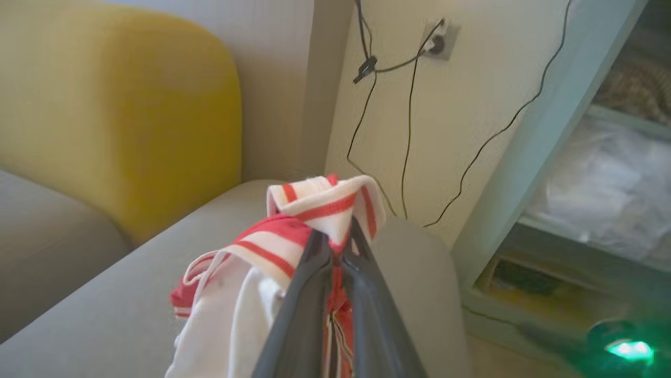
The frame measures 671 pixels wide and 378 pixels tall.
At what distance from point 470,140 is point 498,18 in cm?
30.9

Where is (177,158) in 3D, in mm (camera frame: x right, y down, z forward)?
(-352, -92, 562)

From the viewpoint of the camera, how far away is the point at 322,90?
27.27 inches

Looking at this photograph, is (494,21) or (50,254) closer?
(50,254)

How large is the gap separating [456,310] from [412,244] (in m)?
0.165

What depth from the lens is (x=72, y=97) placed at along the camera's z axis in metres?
0.410

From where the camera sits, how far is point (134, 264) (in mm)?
377

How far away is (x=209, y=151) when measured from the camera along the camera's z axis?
2.107ft

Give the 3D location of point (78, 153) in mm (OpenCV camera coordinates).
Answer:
(-475, -87, 451)

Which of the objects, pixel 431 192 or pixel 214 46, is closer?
pixel 214 46

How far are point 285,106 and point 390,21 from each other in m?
0.371

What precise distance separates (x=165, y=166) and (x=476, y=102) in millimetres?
801

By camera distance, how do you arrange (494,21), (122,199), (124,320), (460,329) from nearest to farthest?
(124,320) → (460,329) → (122,199) → (494,21)

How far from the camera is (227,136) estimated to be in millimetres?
680

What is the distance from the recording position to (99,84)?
16.10 inches

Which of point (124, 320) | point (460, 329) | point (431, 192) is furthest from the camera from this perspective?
point (431, 192)

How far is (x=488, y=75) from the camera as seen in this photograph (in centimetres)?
67.0

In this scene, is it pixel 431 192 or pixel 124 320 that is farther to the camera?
pixel 431 192

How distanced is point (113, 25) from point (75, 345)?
0.477 meters

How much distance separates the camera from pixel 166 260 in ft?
1.285

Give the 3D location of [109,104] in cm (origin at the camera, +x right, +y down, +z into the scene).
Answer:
(-39.0, -16.4, 42.3)

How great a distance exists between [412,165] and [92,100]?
2.565 ft

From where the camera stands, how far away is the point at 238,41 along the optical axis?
0.597 metres
